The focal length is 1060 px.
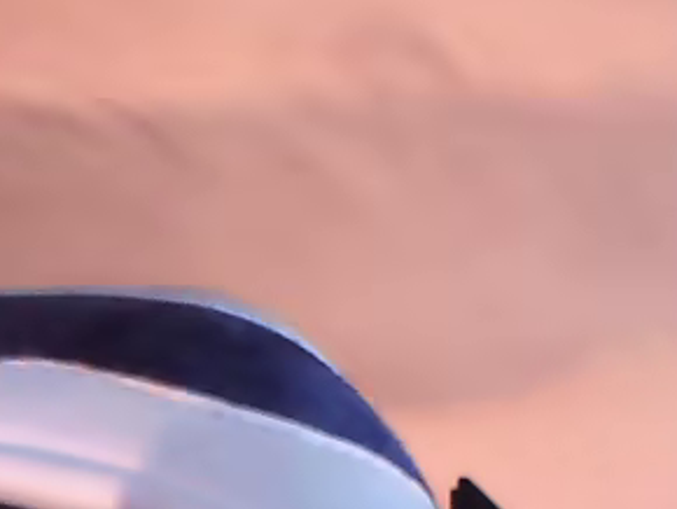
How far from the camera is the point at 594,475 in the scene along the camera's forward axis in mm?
300

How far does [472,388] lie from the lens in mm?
300

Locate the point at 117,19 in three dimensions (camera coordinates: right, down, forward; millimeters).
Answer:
(-60, -64, 297)

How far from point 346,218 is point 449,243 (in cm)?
3.0

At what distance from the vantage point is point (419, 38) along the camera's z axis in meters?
0.298

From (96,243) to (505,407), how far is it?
124mm

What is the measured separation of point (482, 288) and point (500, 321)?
11 millimetres

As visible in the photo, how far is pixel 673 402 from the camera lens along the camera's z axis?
0.300 meters

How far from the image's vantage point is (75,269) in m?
0.299

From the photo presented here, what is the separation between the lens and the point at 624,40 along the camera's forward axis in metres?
0.299

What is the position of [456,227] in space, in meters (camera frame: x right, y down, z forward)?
(0.033, -0.008, 0.299)

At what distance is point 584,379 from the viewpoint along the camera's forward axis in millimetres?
300

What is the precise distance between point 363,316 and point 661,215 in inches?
3.54

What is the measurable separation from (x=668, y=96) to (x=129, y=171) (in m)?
0.153

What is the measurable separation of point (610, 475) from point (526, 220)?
77 mm

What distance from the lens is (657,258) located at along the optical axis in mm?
300

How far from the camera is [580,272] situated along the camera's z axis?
30.0 centimetres

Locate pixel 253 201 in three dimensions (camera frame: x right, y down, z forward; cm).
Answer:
(-2.4, -1.5, 29.9)
